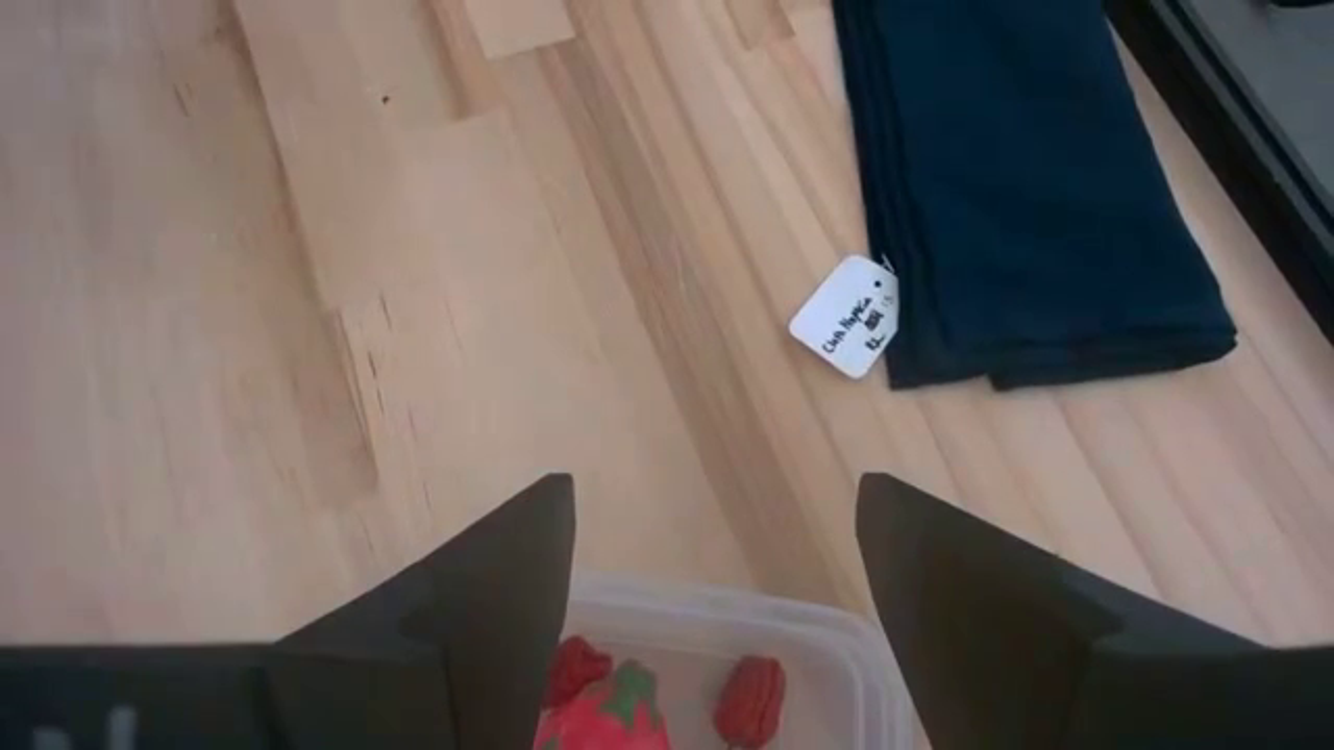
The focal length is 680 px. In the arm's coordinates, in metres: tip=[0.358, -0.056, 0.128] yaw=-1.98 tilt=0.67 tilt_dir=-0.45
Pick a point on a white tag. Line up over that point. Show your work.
White tag: at (845, 323)
Where the gripper would land: (677, 551)
Gap right in the picture ≈ 0.067 m
Gap up in the picture ≈ 0.088 m
Picture right, in the arm's axes = (cos(yaw), sin(yaw)) = (cos(-1.98), sin(-1.98)) = (-0.398, -0.917)
Picture up, in the arm's axes = (-sin(yaw), cos(yaw)) = (0.917, -0.398)
Move = gap right · picture right + gap up · picture up = 0.067 · (-0.398, -0.917) + 0.088 · (0.917, -0.398) = (0.054, -0.096) m
New position = tip + move = (0.358, -0.056) + (0.054, -0.096) = (0.412, -0.152) m
Length of the move = √(0.054² + (-0.096)²) = 0.110 m
Lined up already (within 0.02 m)? 0.110 ≥ 0.02, so no
